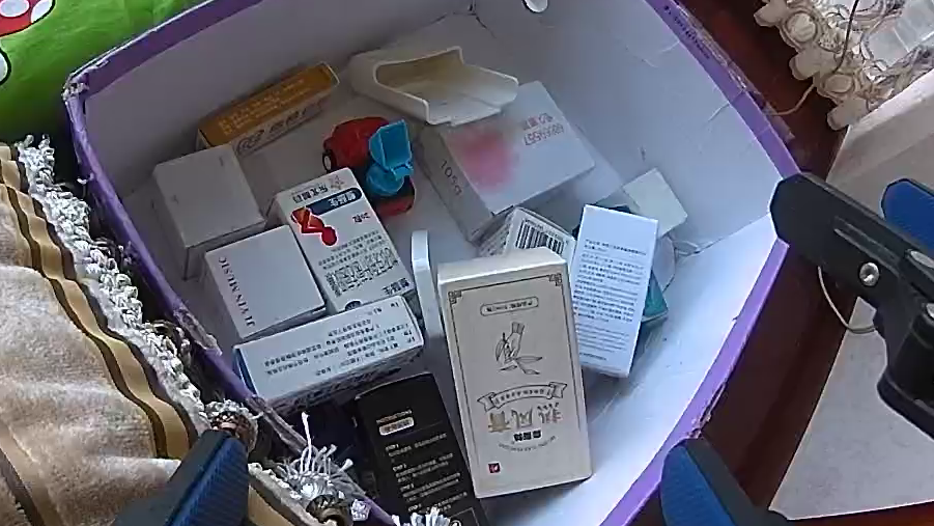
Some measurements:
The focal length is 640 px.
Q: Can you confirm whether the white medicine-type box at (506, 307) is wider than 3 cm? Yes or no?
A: Yes
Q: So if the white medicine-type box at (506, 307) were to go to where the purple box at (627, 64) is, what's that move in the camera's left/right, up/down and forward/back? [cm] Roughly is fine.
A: right 9, up 14, forward 13
